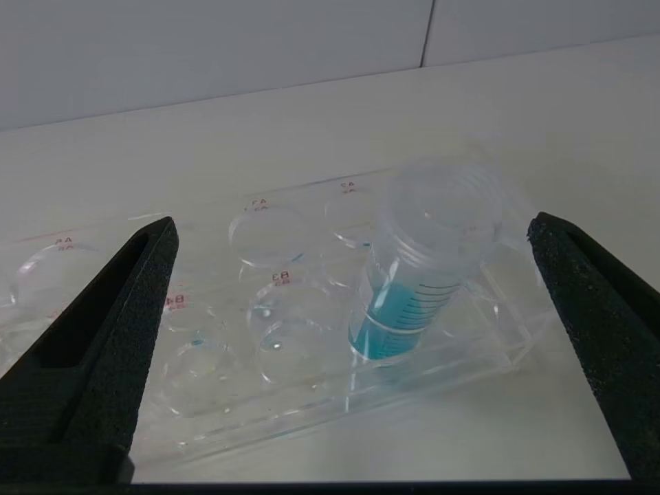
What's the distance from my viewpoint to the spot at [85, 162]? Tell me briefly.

About 29.3 centimetres.

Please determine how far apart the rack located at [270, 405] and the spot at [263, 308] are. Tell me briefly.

About 5.0 centimetres.

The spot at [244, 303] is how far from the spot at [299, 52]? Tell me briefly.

My estimate is 20.6 centimetres.

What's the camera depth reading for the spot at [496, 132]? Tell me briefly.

Depth: 33.0 centimetres.

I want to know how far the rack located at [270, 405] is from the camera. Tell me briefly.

20.0 centimetres from the camera.

